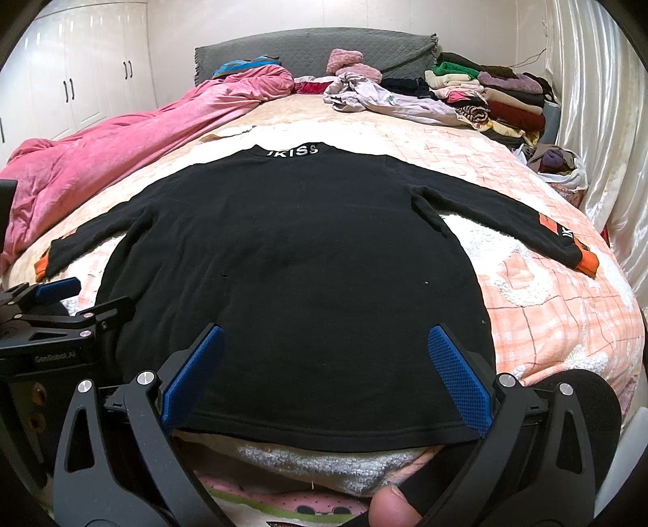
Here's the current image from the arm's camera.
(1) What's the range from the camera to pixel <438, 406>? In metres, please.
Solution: about 0.130 metres
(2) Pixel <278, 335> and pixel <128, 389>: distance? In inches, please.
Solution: about 5.1 inches
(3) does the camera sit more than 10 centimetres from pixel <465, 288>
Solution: yep
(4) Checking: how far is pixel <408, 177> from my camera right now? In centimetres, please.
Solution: about 35.8 centimetres
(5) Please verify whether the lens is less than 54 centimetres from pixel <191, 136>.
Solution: nope
